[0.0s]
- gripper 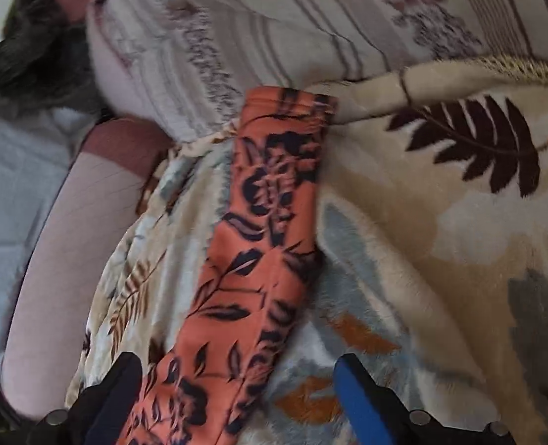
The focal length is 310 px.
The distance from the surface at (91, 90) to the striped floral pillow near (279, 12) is 0.597 m.
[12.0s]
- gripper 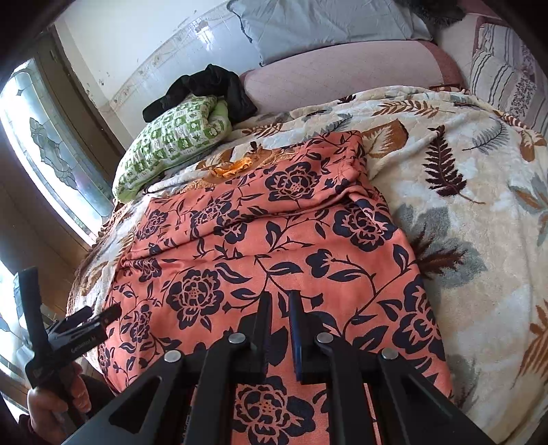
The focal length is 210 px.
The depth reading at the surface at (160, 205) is 0.394 m.
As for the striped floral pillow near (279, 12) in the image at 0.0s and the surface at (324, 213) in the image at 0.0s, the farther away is the striped floral pillow near (279, 12) in the image at 0.0s.
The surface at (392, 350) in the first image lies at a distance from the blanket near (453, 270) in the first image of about 0.048 m.
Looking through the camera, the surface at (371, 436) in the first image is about 0.070 m away.
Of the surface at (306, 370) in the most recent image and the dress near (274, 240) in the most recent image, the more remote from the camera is the dress near (274, 240) in the most recent image.
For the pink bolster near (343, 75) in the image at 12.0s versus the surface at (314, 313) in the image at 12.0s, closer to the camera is the surface at (314, 313) in the image at 12.0s.
